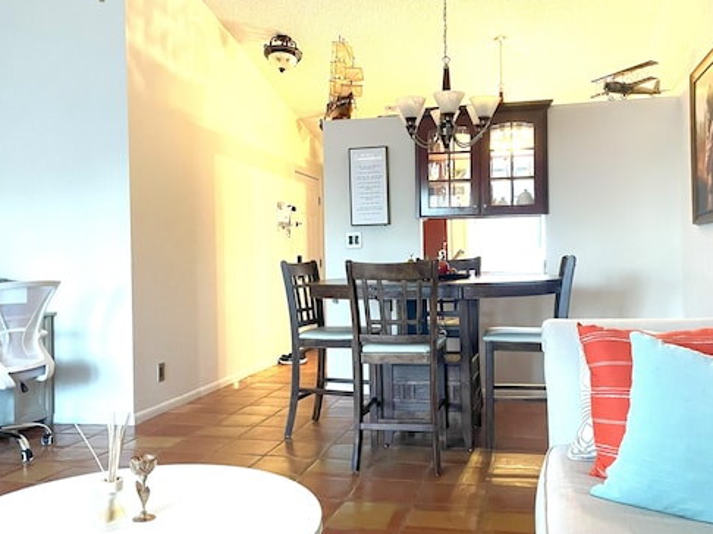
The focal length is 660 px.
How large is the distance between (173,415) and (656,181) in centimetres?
359

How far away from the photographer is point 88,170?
161 inches

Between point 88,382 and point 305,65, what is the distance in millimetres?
3338

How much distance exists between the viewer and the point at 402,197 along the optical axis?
15.8 ft

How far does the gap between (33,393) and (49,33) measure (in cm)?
223

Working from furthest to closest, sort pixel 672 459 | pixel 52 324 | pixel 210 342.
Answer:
pixel 210 342
pixel 52 324
pixel 672 459

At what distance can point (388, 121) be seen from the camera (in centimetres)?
482

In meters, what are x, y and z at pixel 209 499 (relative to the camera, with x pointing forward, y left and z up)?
(1.56, 0.35, -0.55)

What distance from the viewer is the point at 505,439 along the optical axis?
11.6ft

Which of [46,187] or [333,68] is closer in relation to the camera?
[46,187]

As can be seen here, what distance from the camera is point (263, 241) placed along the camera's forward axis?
605cm

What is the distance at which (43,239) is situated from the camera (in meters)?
4.18

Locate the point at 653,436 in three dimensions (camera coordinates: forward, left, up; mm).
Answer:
(1404, -640, -365)

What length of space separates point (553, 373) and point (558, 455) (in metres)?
0.24

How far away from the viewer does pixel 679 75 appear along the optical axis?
14.5ft

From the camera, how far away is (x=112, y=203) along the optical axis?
404cm

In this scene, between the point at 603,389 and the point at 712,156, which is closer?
the point at 603,389

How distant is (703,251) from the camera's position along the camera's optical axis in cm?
384

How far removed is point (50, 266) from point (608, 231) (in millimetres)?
3704

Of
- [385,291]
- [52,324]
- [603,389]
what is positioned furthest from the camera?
[52,324]

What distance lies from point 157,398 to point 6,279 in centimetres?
121

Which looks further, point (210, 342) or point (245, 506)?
point (210, 342)

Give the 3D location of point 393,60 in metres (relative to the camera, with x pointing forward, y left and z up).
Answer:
(5.82, -0.33, 1.82)
